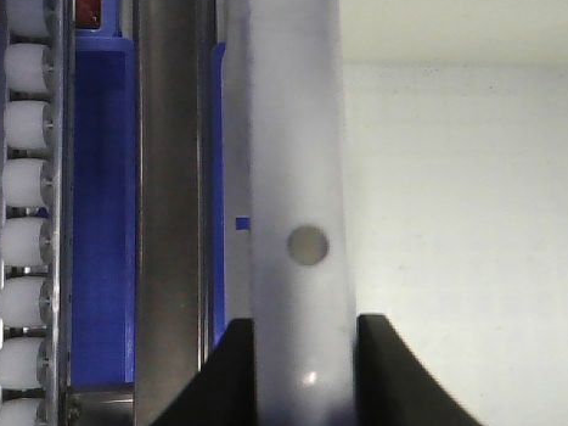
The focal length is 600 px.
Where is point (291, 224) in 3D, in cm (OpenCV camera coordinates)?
(0.1, 0.2, 9.6)

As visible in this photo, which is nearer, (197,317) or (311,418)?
(311,418)

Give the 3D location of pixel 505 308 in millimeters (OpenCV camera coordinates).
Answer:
(114, 49, 308)

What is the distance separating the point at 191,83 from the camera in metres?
0.338

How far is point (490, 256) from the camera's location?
1.018 feet

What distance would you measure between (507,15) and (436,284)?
13.3cm

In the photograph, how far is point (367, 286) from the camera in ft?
1.008

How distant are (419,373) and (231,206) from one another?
0.660 feet

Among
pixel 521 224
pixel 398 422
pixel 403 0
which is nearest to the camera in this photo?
pixel 398 422

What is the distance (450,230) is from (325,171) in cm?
22.8

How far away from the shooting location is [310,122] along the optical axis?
9.8cm

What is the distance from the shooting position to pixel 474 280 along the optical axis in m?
0.308

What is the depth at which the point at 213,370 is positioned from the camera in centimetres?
9.5

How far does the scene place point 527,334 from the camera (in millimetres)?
307

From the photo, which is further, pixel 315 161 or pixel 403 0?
pixel 403 0

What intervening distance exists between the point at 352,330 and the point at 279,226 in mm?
20

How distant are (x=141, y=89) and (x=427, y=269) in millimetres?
183

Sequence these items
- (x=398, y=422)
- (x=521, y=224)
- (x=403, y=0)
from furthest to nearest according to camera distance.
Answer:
1. (x=521, y=224)
2. (x=403, y=0)
3. (x=398, y=422)

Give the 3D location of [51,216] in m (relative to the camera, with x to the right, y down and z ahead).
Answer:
(-0.135, 0.002, 0.359)

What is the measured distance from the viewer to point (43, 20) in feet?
1.176

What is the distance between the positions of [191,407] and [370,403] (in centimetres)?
2.8

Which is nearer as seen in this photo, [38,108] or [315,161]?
[315,161]

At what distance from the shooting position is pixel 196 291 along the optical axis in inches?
12.64
